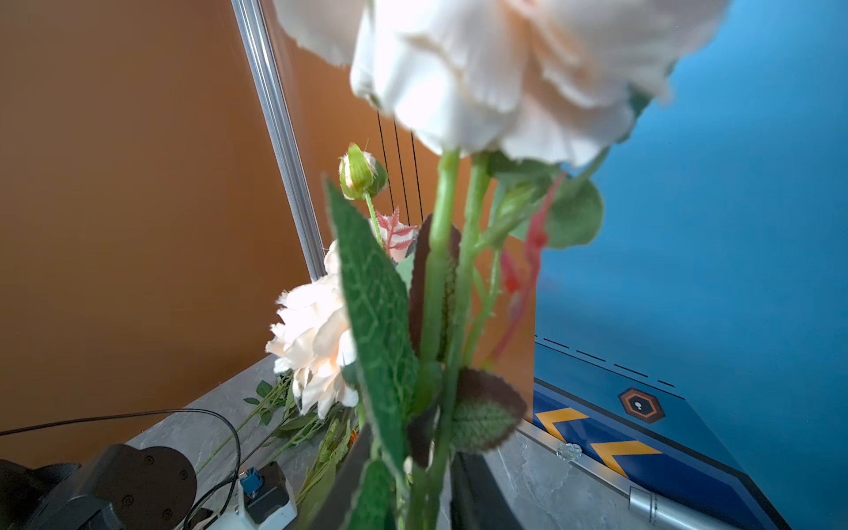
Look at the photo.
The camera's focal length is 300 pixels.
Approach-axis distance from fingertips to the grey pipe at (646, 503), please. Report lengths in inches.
5.5

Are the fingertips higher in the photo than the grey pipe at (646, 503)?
yes

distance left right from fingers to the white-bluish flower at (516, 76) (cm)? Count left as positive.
-1.6

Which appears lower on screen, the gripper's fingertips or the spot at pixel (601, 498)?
the spot at pixel (601, 498)

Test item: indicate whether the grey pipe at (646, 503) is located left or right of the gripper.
right

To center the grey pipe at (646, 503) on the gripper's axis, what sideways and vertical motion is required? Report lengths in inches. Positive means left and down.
[-11.0, 12.7]

